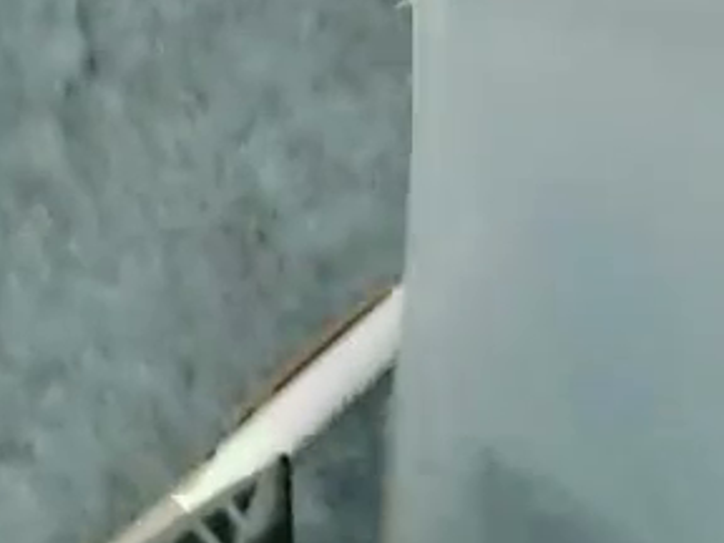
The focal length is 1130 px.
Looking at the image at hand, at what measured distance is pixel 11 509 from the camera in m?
0.21

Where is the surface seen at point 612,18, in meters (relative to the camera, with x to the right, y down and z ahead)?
(0.043, -0.043, 0.197)

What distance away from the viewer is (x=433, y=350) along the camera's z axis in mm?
176

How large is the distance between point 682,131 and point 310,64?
0.261ft

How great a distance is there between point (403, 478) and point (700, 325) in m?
0.05

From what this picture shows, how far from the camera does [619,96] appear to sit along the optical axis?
19.2cm

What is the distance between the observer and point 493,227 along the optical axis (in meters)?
0.18

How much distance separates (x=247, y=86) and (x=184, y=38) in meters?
0.02

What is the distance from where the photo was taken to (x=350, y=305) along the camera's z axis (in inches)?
8.31

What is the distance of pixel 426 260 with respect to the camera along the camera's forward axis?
0.602 feet

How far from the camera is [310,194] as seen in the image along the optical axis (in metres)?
0.23

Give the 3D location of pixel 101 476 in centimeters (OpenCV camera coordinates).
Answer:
(-4.9, 3.8, 21.2)

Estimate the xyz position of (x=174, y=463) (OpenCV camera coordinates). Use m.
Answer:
(-0.035, 0.036, 0.212)

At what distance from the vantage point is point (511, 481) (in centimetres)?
17.1

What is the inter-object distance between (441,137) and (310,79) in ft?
0.16

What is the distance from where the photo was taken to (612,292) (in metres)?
0.18

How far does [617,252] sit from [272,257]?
70 millimetres

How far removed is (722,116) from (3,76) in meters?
0.14
